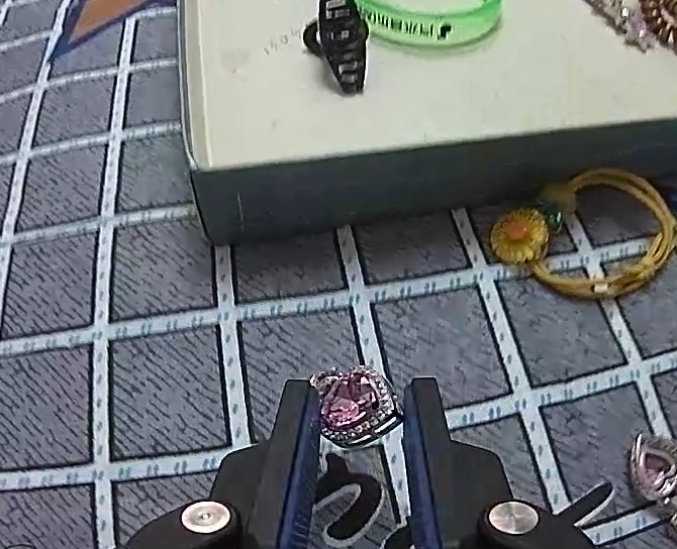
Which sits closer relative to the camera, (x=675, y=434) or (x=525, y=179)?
(x=675, y=434)

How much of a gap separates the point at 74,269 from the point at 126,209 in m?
0.029

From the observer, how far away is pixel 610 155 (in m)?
0.195

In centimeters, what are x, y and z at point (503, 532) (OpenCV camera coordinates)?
(2.1, 3.4, 7.5)

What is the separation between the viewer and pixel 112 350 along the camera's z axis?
17.6cm

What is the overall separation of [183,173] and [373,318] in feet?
0.287

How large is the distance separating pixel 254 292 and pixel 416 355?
0.171 feet

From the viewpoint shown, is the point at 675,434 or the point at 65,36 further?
the point at 65,36

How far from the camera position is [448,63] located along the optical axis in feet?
0.807

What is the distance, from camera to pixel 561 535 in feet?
0.240

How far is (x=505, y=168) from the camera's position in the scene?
0.190 meters

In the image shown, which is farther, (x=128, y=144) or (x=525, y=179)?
(x=128, y=144)

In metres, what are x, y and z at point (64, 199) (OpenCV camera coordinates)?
(-0.099, -0.026, 0.209)

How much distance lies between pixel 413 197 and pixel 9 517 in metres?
0.155

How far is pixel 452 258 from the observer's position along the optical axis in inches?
7.68

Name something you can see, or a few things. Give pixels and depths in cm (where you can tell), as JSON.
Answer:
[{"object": "shallow box tray", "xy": [457, 175], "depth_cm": 18.8}, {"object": "brown bead bracelet", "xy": [670, 8]}, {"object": "flower", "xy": [598, 235], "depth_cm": 20.1}, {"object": "pink stone", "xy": [356, 405], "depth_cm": 13.5}, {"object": "black clip", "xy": [342, 38], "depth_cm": 22.6}]

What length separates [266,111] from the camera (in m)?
0.229

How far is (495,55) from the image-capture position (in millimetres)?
250
